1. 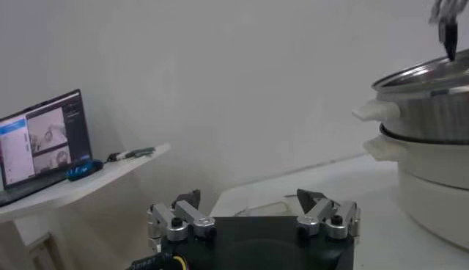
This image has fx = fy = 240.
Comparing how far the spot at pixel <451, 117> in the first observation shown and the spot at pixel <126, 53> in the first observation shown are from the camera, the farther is the spot at pixel <126, 53> in the first observation shown.
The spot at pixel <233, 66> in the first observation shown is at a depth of 71 cm.
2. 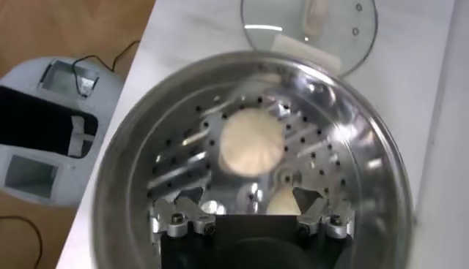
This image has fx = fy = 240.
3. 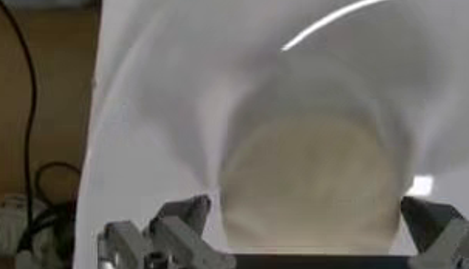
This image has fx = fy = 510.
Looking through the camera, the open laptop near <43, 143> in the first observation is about 77 cm away.
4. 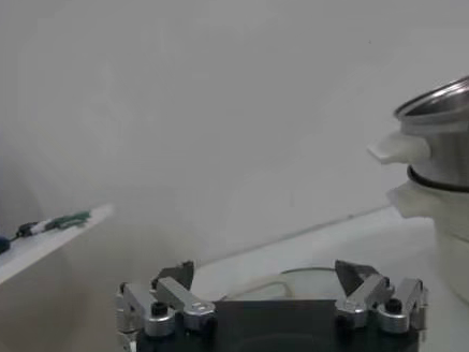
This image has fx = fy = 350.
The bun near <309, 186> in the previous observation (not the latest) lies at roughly 22 cm from the camera.
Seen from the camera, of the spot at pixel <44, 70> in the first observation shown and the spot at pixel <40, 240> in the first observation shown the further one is the spot at pixel <40, 240> in the first observation shown.
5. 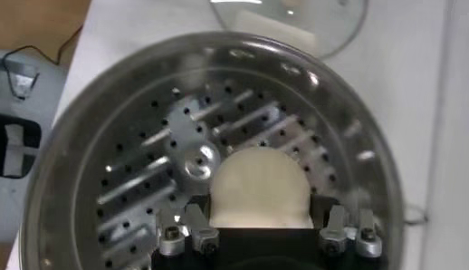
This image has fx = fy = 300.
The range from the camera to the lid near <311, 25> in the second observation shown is 44 cm.
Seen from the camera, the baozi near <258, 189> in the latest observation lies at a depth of 22 cm.
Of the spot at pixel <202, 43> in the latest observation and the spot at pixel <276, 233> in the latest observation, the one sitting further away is the spot at pixel <202, 43> in the latest observation.
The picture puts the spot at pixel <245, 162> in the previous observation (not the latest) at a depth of 74 cm.
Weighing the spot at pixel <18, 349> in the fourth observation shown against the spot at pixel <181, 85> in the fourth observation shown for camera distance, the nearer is the spot at pixel <181, 85> in the fourth observation shown.
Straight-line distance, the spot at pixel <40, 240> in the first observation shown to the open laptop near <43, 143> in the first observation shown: 49 cm.
